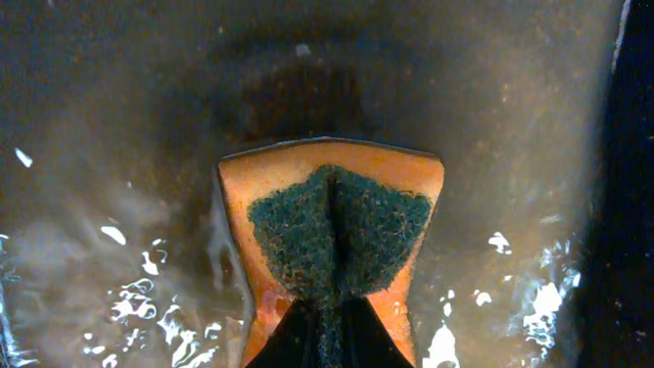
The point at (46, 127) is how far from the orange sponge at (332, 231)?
0.078m
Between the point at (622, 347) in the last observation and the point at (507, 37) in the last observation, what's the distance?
0.091m
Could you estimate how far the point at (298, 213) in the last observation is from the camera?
0.076m
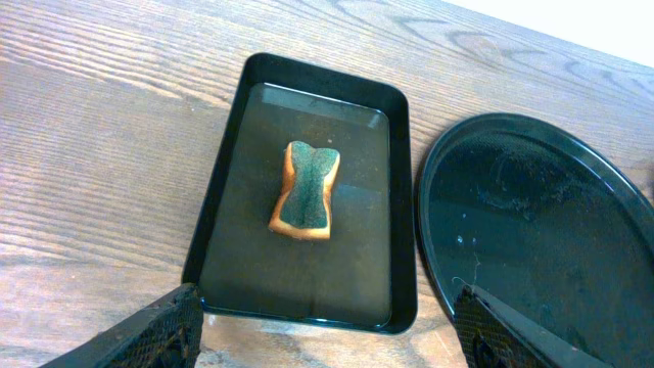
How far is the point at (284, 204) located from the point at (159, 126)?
0.155m
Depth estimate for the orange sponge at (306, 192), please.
0.301m
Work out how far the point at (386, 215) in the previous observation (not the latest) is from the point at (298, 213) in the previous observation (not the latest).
0.020m
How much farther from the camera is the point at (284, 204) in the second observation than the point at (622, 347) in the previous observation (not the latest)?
0.203m
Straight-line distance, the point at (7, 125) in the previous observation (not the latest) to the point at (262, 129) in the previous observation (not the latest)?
0.063m
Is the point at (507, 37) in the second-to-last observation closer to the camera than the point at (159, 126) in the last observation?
yep
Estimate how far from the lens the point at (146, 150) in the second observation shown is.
0.315m
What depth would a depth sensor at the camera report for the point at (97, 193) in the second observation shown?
0.285m
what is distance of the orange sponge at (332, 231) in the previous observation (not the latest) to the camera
0.079m
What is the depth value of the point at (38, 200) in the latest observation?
0.271m
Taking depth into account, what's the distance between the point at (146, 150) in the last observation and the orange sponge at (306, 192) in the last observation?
0.159m
